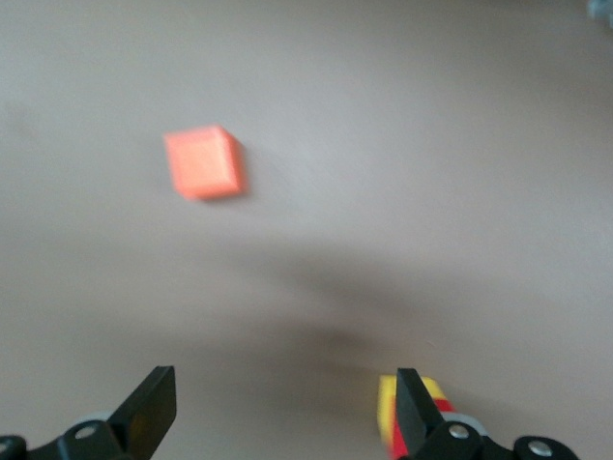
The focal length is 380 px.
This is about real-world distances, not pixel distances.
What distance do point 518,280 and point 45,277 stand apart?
0.474m

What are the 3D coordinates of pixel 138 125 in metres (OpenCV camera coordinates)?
(-0.163, -0.102, 0.365)

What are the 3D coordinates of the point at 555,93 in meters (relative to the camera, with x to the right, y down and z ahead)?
(0.231, -0.127, 0.344)

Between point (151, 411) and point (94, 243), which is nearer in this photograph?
point (151, 411)

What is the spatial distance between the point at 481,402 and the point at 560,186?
0.226m

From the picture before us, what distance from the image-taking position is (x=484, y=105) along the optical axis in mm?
348

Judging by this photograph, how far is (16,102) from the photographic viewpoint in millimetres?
369

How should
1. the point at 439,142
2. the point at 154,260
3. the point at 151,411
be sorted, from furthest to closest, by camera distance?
the point at 154,260
the point at 439,142
the point at 151,411

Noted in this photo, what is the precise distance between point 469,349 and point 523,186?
16.7 cm

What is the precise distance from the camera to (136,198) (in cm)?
37.1

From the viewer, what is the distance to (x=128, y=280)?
14.90 inches

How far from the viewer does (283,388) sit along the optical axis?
1.247 feet

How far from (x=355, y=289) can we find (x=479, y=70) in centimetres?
23.7

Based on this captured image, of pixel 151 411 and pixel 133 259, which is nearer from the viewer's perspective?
pixel 151 411

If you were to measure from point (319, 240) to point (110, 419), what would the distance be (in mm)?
266

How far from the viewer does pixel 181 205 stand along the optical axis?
0.369 meters

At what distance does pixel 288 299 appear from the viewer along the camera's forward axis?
37.2 cm

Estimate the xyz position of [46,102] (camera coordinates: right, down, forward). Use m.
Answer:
(-0.254, -0.124, 0.367)

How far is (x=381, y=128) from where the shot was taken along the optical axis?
354 millimetres

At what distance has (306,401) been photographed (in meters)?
0.380

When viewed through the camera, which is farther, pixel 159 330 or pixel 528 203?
pixel 159 330

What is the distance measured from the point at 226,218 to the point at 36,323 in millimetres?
230

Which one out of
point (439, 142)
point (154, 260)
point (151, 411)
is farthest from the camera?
point (154, 260)
